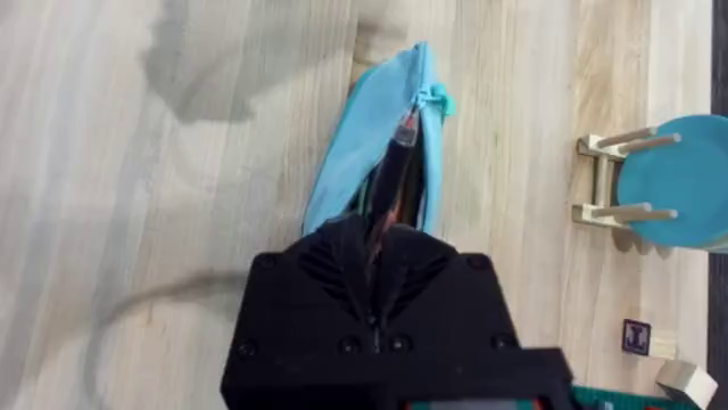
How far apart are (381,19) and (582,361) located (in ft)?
1.20

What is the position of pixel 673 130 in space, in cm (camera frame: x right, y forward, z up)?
(27.0, 36.8, 6.1)

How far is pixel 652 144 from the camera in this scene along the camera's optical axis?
0.37 meters

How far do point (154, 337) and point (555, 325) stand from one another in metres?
0.34

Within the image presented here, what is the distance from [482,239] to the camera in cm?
37.5

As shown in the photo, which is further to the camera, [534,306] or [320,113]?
[534,306]

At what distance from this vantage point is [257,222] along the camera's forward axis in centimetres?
32.9

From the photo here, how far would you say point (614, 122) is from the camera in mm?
426

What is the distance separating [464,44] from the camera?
1.290 ft

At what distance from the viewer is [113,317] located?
0.30 metres

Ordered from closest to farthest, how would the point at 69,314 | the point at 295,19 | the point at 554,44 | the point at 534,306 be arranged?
the point at 69,314 < the point at 295,19 < the point at 534,306 < the point at 554,44

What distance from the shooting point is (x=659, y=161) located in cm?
37.5

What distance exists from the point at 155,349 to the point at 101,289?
0.187ft

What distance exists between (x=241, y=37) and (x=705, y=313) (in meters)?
0.52

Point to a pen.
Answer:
(394,172)

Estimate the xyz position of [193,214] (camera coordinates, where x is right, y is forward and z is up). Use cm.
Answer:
(-13.4, 31.8, -1.2)

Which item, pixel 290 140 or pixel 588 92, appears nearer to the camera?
pixel 290 140

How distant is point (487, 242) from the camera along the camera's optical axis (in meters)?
0.38
